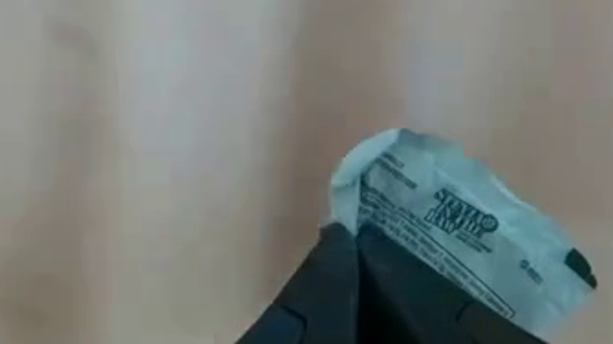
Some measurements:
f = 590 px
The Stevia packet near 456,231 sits 0.112 metres from the camera.
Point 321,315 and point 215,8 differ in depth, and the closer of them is point 321,315.
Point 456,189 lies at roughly 0.112 metres from the camera.
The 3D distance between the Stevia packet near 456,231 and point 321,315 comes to 0.048 metres.
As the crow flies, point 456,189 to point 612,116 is 0.044 metres.
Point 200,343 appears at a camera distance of 0.130 metres.
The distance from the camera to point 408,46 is 0.127 metres.
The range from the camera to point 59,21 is 0.125 metres.
